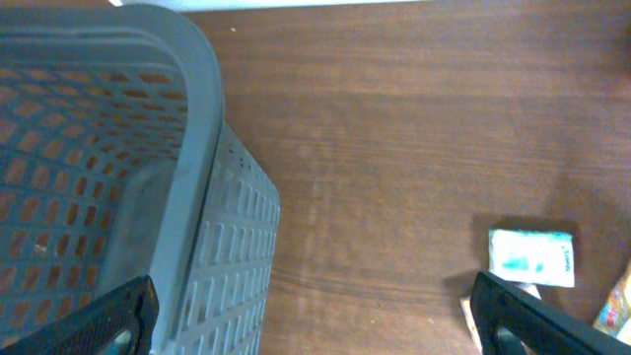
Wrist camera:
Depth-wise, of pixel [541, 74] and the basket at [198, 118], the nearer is the basket at [198, 118].
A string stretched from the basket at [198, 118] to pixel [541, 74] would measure 0.439 metres.
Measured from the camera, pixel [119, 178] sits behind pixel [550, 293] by 0.078 metres.
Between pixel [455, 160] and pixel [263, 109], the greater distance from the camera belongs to pixel [263, 109].
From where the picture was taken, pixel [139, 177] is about 0.443 metres away.
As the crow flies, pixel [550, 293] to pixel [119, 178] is 0.544 metres.
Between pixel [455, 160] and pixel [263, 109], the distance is 0.275 metres.
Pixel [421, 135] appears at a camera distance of 0.420 metres.
